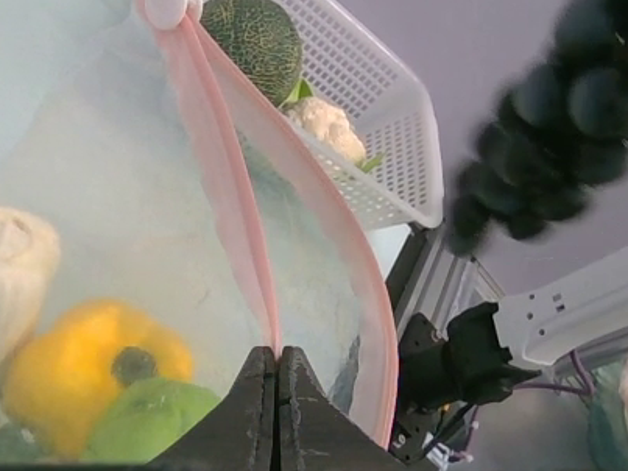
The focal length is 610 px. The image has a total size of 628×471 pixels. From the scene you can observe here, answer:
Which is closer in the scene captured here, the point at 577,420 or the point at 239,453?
the point at 239,453

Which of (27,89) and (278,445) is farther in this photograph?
(27,89)

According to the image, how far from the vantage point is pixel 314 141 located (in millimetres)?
581

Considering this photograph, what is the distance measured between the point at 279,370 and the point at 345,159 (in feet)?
1.571

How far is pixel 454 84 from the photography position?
2.641 ft

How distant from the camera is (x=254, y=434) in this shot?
90mm

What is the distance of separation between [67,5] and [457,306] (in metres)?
0.575

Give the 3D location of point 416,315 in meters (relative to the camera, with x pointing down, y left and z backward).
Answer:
(0.096, -0.122, -0.727)

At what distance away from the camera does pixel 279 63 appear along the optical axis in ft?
1.890

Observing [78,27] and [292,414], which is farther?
[78,27]

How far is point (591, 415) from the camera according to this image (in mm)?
918

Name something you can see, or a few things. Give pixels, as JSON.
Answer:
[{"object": "yellow fruit", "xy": [84, 368]}, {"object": "green fruit", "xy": [151, 415]}, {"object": "pink zipper", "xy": [234, 175]}]

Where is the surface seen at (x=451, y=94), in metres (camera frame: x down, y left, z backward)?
(-0.180, -0.176, -0.811)

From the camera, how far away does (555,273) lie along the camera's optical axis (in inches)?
34.41

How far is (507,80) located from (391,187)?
200 millimetres

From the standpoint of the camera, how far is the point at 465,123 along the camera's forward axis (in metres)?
0.825

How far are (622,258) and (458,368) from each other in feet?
0.597

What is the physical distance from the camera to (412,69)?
0.812 metres
